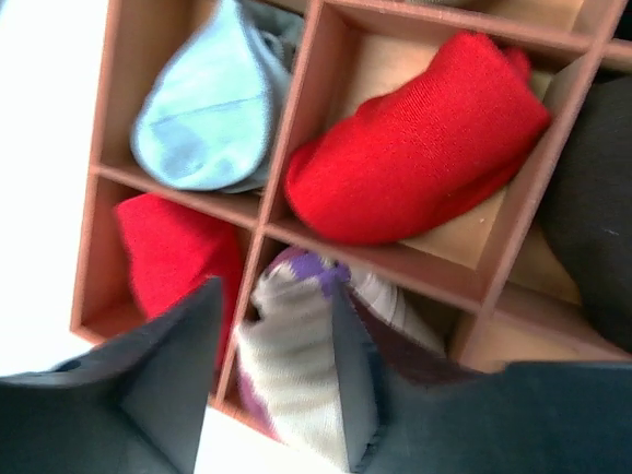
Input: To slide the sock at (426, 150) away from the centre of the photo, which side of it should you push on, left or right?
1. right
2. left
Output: 2. left
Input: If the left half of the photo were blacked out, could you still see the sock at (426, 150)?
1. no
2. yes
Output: 2. yes
